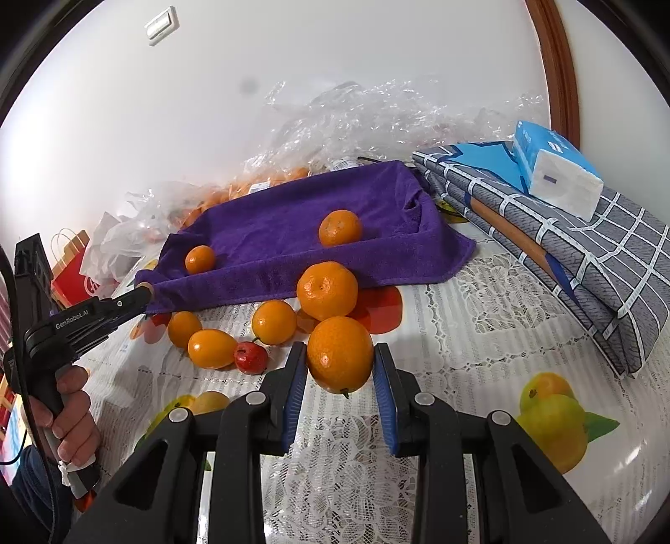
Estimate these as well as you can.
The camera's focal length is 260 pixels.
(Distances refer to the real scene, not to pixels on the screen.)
[INFO] point-to-point distance the point at (155,381)–the point at (338,350): 8 inches
[INFO] depth reading for the point at (155,381): 7 inches
[INFO] the point at (485,198) camera depth: 8 inches
[INFO] depth at the point at (279,279): 8 inches
[INFO] the point at (210,371) z distance from camera: 7 inches
[INFO] the point at (463,316) vs the point at (338,350) closest: the point at (338,350)
[INFO] the point at (395,212) distance from viewpoint: 11 inches
[INFO] Euclidean the point at (485,198)–the point at (463,316): 4 inches
